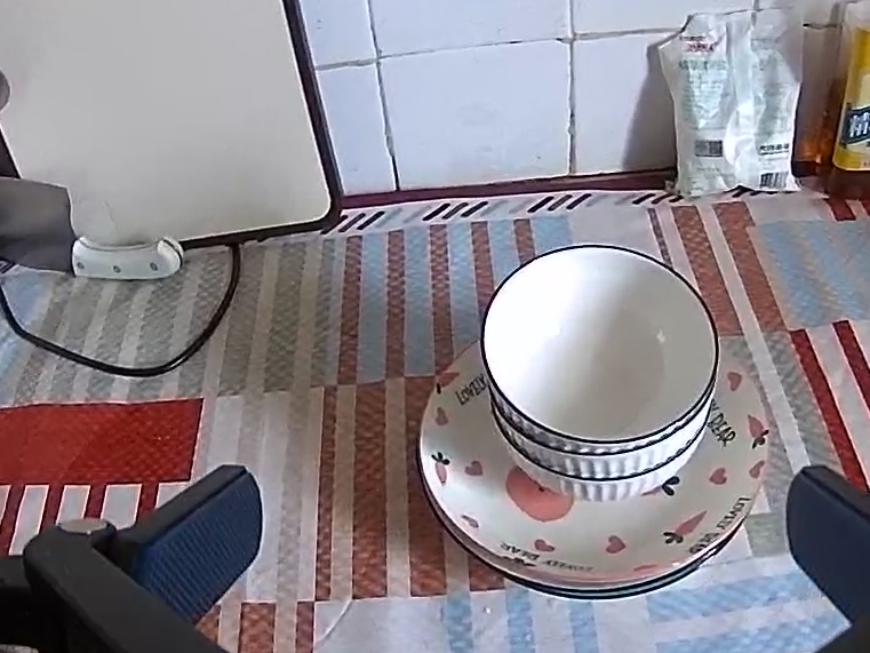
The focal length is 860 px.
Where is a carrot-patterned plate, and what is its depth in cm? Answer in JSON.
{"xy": [559, 542], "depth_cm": 44.8}
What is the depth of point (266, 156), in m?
0.63
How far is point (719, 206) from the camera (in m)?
0.68
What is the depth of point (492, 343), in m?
0.42
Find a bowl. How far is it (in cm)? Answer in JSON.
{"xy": [597, 347], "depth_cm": 45.7}
